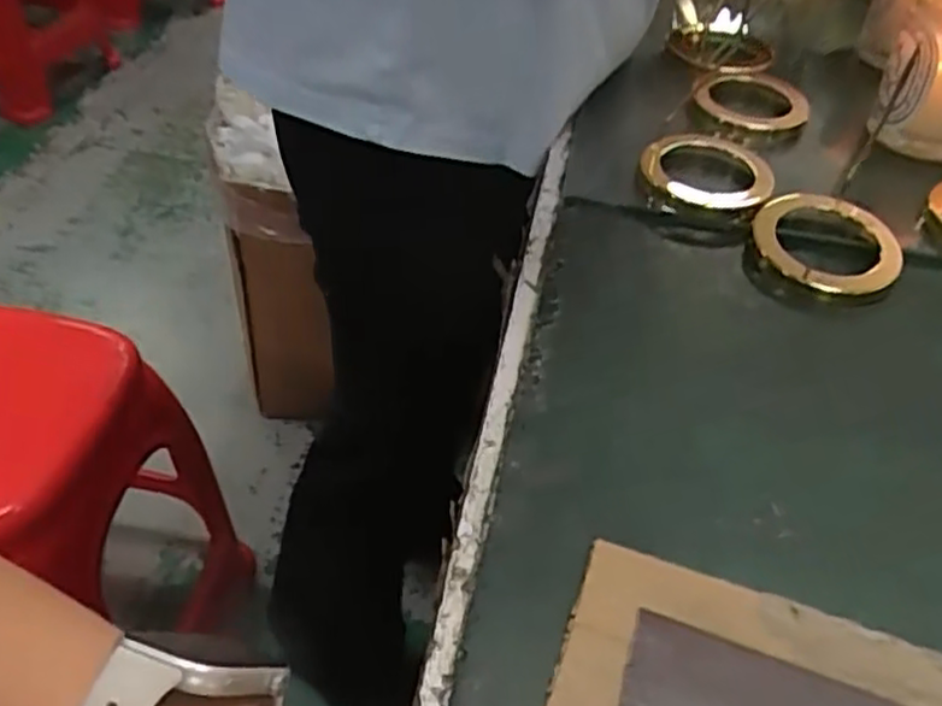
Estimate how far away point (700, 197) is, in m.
0.489
